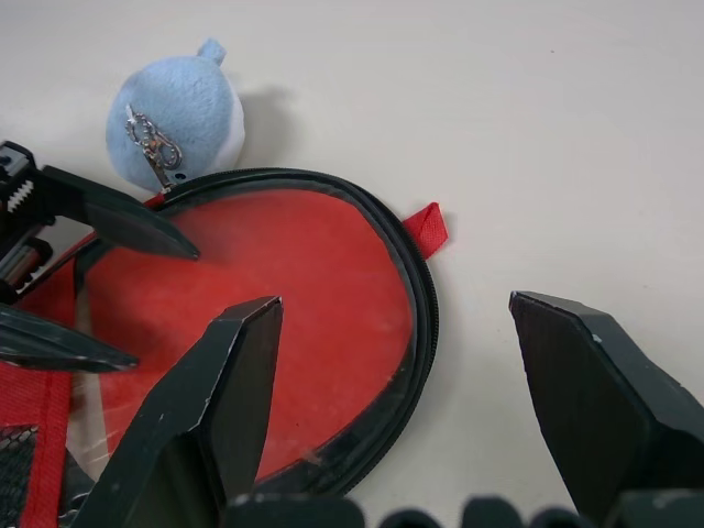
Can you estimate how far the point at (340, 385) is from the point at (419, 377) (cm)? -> Approximately 3.0 cm.
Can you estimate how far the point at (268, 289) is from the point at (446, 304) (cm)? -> Approximately 7.8 cm.
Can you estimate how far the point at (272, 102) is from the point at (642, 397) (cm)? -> Approximately 27.6 cm.
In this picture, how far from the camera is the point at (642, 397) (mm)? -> Approximately 61 mm.
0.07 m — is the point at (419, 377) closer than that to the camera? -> No.
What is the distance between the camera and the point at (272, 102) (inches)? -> Approximately 11.4 in.
